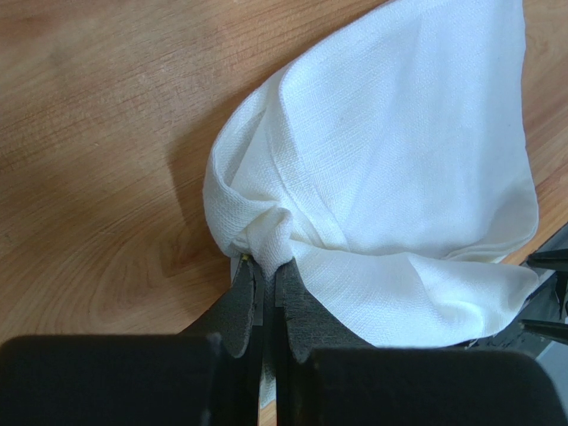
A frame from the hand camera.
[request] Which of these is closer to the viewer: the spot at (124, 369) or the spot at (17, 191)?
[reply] spot at (124, 369)
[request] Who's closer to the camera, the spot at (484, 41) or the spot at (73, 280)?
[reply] spot at (73, 280)
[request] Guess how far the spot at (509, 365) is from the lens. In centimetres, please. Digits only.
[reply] 3.3
